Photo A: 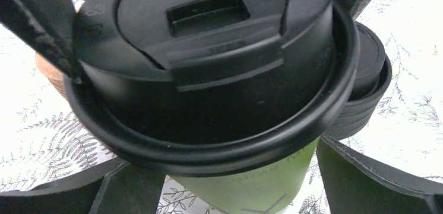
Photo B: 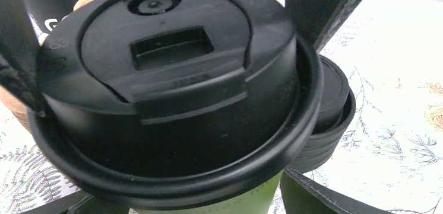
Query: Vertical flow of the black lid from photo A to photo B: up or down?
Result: down
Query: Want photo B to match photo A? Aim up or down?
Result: down
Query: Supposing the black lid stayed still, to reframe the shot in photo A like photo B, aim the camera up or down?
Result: up
